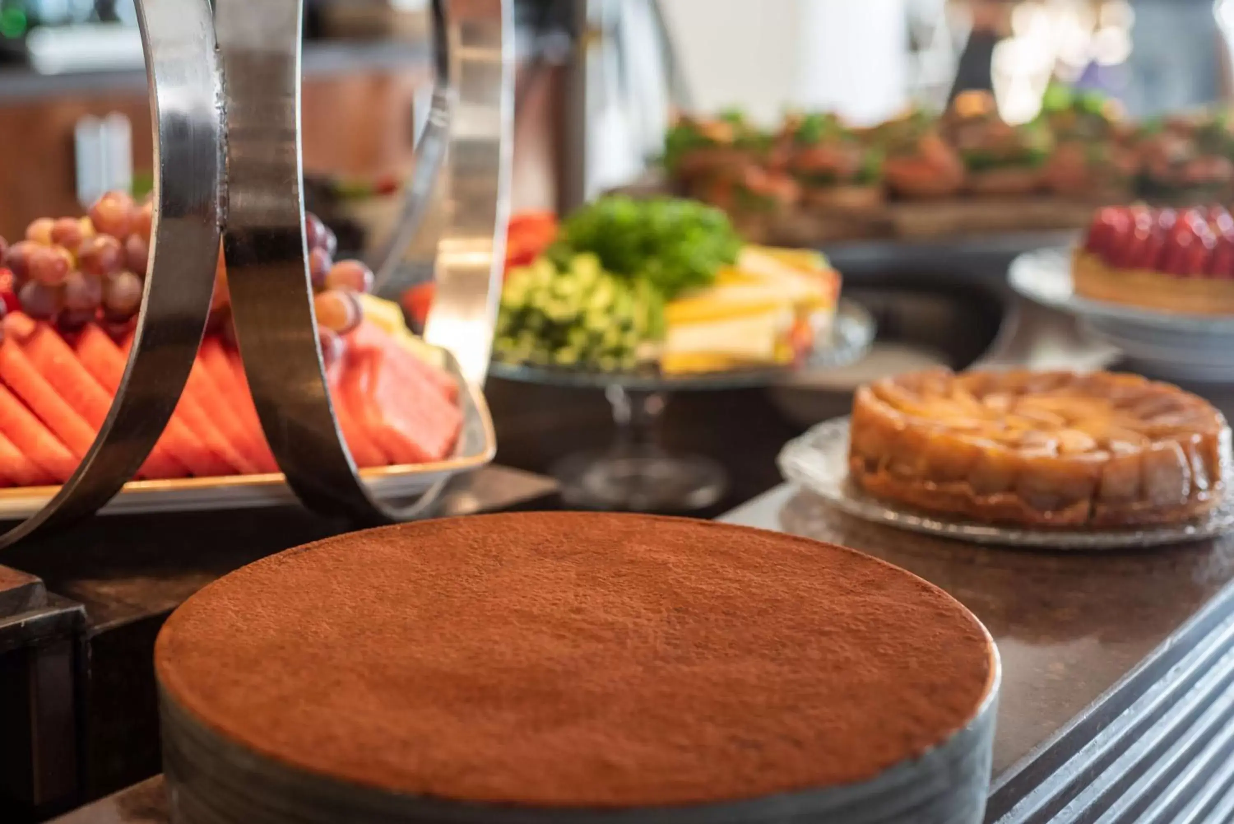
- How far into the scene is the spot at (933,459), counting from the camera? (Unit: metres)
- Roughly 1.32 m.
- Could you estimate how far the sliced cheese stack at (752,314) is from the camera? (Unit: metres)
- Roughly 1.79 m.
- For this image, determine the depth of the spot at (1205,571). (Unit: metres)
- The depth is 1.29 m.
- In terms of distance from the camera, does the spot at (523,597) exceed the spot at (1209,481)? Reply YES or NO.
- NO
- Give the 3D distance separating the sliced cheese stack at (752,314) and the spot at (523,597). (Unit: metres)
- 0.74 m or so.
